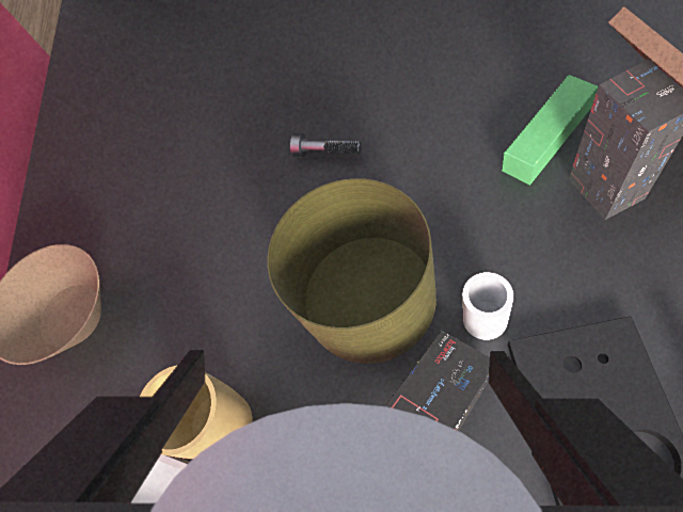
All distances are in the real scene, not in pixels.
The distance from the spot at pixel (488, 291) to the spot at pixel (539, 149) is 5 in.
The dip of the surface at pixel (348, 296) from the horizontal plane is 0 deg.
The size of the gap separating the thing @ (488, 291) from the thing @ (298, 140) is 7 in.
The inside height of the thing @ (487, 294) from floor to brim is 2 in.
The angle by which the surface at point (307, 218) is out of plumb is 0 deg.
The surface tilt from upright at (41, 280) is 33 deg.
